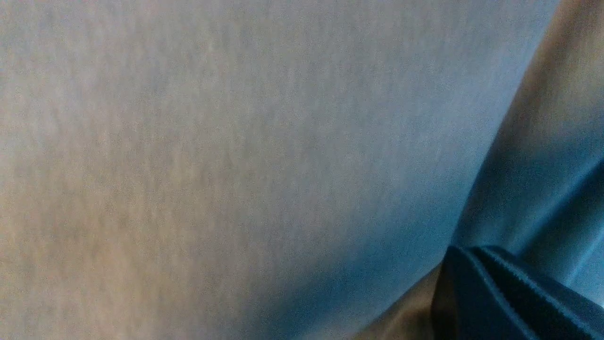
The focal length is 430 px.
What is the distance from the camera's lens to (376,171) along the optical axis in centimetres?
9.8

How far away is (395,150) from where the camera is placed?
0.320 ft

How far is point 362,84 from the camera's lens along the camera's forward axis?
9.1 centimetres

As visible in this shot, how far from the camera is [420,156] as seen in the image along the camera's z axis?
10.0 cm

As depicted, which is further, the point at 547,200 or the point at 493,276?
the point at 547,200

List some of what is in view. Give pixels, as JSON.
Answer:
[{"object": "shirt", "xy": [236, 165]}]

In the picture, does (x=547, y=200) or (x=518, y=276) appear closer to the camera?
(x=518, y=276)

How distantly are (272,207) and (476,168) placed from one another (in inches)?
2.06

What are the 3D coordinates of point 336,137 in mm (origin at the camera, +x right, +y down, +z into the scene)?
(7, -8, 93)

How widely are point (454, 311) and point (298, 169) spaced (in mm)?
44

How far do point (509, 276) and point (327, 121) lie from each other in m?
0.048

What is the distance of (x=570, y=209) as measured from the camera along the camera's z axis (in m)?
0.116

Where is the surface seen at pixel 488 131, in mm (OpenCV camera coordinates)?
(45, -11, 104)

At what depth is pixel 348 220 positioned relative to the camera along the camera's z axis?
0.324 feet

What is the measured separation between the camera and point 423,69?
9.3cm

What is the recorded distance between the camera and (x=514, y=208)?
4.46 inches

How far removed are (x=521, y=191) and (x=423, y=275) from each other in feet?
0.111

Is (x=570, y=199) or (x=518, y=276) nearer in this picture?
(x=518, y=276)
